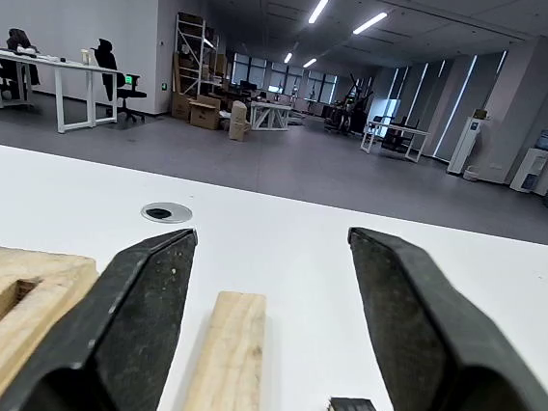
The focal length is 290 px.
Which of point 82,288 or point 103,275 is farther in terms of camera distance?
point 82,288

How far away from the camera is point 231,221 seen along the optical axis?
36.6cm

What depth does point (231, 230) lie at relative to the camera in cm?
34.5

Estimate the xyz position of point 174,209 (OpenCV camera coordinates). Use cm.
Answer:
(-12.4, 0.6, 36.5)

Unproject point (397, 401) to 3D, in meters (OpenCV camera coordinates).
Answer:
(0.028, 0.045, 0.066)

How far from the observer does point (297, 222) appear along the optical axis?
40.2 cm

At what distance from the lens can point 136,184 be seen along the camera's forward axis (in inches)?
16.39

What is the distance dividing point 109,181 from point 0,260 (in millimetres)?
235

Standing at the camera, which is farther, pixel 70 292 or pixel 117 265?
pixel 70 292

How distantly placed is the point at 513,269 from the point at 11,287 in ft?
1.74

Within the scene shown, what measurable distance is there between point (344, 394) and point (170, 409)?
4.00 inches

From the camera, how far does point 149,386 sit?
6.6cm

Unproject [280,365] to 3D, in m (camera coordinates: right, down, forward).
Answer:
(0.004, 0.103, 0.185)

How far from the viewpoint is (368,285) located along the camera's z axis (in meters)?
0.08

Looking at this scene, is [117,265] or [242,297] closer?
[117,265]

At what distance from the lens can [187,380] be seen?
164mm

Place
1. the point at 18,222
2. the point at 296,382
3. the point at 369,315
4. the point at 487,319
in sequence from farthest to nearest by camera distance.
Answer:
the point at 18,222 → the point at 296,382 → the point at 369,315 → the point at 487,319

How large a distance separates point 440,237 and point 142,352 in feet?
1.60

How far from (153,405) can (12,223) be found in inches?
11.82

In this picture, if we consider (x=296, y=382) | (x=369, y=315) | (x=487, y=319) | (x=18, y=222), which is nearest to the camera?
(x=487, y=319)

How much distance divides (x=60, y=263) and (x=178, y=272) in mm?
159

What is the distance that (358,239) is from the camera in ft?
0.30

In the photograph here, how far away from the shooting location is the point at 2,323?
0.14 metres
